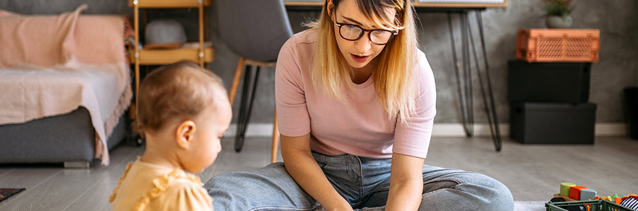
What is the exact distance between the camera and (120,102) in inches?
115

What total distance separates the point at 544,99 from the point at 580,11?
2.05ft

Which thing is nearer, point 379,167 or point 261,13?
point 379,167

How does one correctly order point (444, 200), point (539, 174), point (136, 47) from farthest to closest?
point (136, 47) > point (539, 174) > point (444, 200)

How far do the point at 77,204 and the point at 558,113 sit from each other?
7.93 feet

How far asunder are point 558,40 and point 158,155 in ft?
8.94

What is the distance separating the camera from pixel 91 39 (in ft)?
10.1

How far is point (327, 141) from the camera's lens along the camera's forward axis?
152 cm

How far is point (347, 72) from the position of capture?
1421 mm

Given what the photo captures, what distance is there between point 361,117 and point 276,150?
4.29ft

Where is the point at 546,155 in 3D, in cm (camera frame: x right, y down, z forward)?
(108, 24, 287)

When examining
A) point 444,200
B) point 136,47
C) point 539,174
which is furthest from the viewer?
point 136,47

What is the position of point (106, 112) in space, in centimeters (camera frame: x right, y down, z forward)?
(-95, 3, 270)

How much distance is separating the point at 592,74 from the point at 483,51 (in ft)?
2.32

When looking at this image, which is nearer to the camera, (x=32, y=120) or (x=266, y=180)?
(x=266, y=180)

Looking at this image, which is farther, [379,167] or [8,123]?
[8,123]

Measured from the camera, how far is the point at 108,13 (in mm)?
3341

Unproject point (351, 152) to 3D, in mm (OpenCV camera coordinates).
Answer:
(83, 119, 1519)

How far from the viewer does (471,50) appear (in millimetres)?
3487

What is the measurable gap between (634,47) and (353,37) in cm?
290

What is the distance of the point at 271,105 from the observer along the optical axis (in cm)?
347

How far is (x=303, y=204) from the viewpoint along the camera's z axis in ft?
4.76

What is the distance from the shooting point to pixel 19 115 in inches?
97.2
